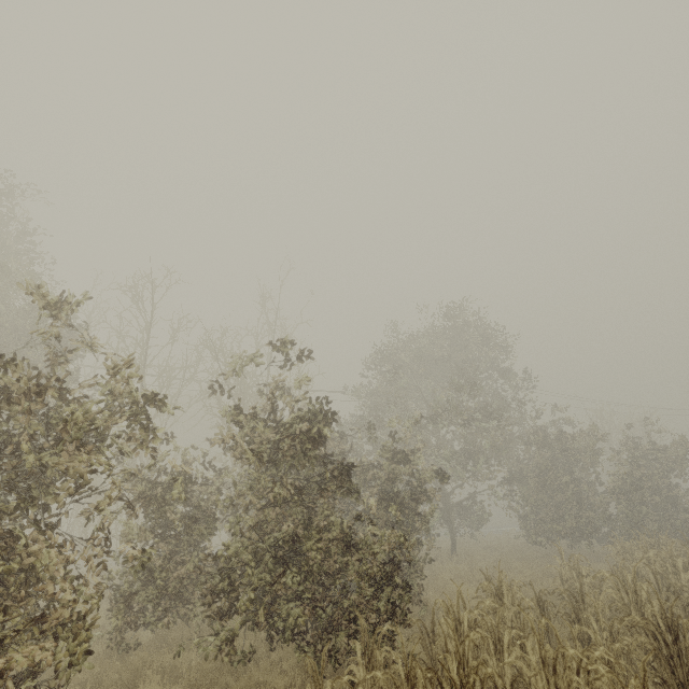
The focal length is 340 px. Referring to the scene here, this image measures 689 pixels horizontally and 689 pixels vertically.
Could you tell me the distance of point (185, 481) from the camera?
7703 mm

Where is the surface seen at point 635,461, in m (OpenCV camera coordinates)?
(13.64, 5.47, 16.14)

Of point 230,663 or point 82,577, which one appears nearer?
point 82,577

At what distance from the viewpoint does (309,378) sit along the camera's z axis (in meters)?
6.76

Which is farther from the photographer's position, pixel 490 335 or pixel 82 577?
pixel 490 335

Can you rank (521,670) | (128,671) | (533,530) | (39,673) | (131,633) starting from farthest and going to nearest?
(533,530) > (131,633) > (128,671) > (521,670) > (39,673)

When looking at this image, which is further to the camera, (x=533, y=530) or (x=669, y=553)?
(x=533, y=530)

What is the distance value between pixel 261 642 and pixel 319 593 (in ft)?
7.22

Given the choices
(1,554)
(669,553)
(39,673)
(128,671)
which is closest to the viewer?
(1,554)

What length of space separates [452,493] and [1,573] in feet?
62.2

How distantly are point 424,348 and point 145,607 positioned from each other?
15734 mm

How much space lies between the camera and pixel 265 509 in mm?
6891

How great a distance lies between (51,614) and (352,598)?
4633 millimetres

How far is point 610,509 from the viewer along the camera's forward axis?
26.4 metres

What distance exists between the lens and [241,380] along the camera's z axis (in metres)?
15.9

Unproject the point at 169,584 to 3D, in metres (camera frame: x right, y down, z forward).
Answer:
(-4.15, 5.68, 8.16)

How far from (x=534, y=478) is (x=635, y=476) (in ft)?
13.6

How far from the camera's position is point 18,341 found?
11.4 meters

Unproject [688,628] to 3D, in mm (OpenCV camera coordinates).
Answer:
(4641, 3828, 4648)

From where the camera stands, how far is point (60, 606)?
3961mm

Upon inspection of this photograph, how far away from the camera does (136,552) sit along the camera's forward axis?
188 inches

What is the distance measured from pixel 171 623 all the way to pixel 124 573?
5.47ft

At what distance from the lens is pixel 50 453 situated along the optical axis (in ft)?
13.9
